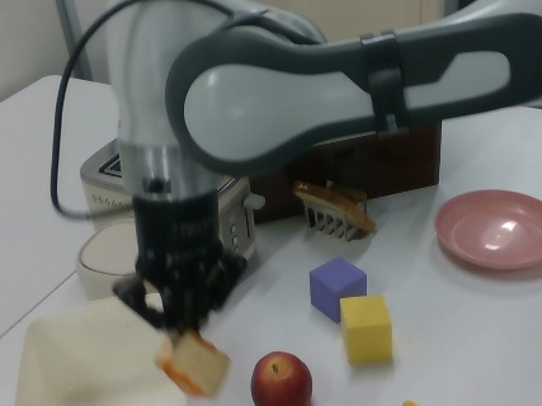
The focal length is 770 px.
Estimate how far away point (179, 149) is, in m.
0.620
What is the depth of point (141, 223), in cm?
66.4
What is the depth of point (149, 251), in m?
0.668
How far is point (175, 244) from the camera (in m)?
0.657
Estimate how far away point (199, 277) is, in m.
0.699
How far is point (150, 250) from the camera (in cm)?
66.7
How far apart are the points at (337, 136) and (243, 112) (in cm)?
6.5
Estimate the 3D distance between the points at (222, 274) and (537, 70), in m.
0.362
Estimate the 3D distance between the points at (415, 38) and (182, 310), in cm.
34.9
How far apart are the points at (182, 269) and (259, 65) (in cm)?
26.2
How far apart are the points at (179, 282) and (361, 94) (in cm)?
27.9
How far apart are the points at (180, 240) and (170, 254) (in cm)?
1.6
